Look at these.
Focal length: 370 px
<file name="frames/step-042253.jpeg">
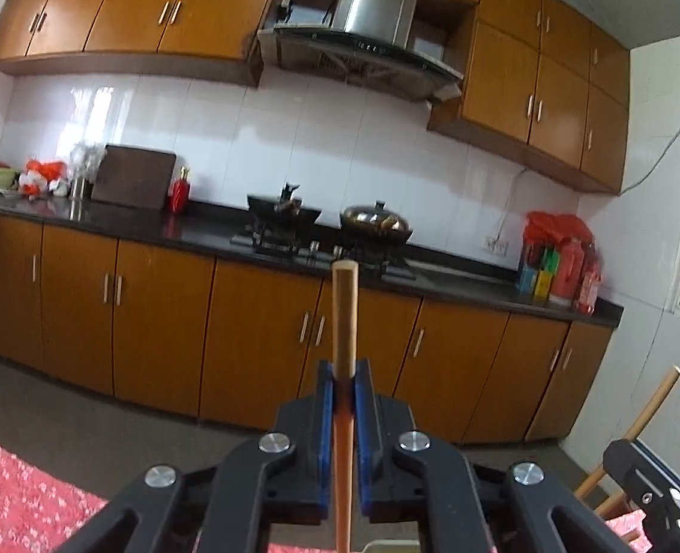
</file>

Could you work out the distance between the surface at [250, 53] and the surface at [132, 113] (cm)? 76 centimetres.
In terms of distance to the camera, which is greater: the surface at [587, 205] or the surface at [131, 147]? The surface at [587, 205].
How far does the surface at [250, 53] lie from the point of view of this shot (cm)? 125 centimetres.
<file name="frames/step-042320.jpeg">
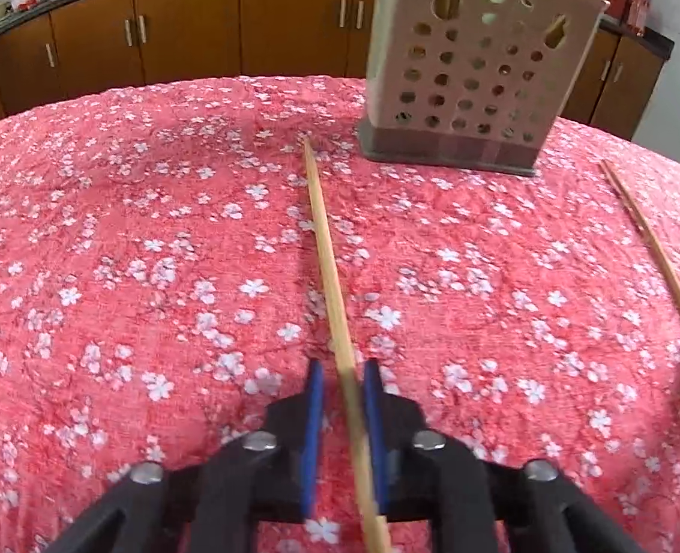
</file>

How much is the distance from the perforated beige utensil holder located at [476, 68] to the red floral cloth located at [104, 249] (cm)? 22 centimetres.
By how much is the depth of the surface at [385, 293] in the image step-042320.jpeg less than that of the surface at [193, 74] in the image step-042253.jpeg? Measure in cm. 130 centimetres.
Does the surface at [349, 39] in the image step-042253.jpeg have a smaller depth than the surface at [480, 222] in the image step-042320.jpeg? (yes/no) No.
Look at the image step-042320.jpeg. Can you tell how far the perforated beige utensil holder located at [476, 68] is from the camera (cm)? 17 centimetres.
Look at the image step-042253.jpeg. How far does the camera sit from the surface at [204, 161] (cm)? 164 centimetres.
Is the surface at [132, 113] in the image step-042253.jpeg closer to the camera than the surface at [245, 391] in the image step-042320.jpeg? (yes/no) No.
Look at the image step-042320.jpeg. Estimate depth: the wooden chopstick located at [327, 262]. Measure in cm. 16 centimetres.
